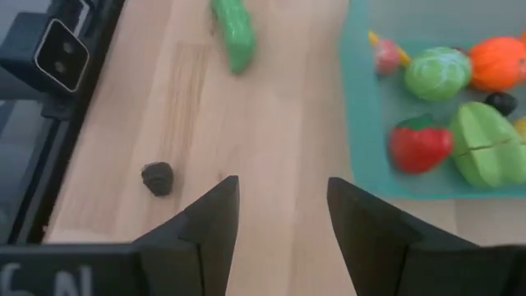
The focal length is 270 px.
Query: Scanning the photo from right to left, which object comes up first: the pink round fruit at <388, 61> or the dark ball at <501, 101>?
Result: The dark ball
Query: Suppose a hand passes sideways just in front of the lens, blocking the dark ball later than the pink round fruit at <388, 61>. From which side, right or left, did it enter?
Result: Left
